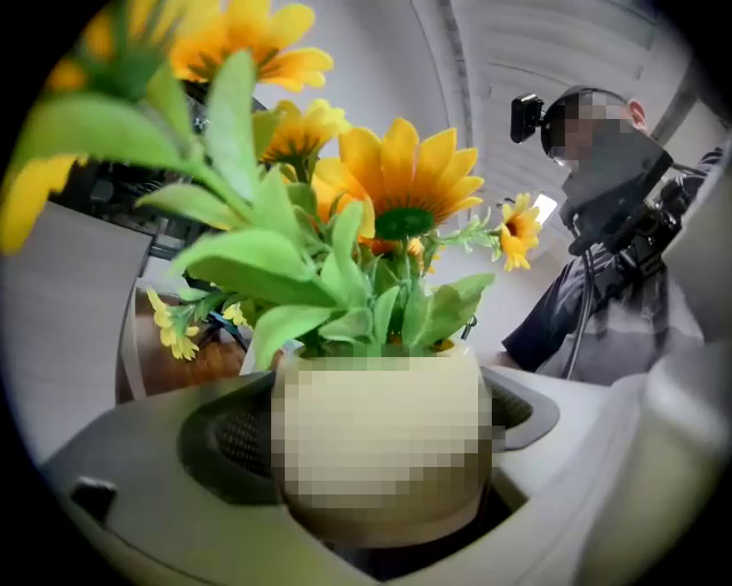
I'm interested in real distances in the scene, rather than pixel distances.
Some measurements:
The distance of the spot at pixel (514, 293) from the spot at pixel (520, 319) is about 0.47 meters.
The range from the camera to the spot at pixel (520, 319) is 2.42 meters.
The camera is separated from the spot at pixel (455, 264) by 3.04 meters.
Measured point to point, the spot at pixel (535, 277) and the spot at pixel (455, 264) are 1.50 meters apart.
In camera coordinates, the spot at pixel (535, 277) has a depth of 2.42 meters.
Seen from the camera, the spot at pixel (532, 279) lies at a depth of 2.44 meters.
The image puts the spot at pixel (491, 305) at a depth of 2.67 meters.
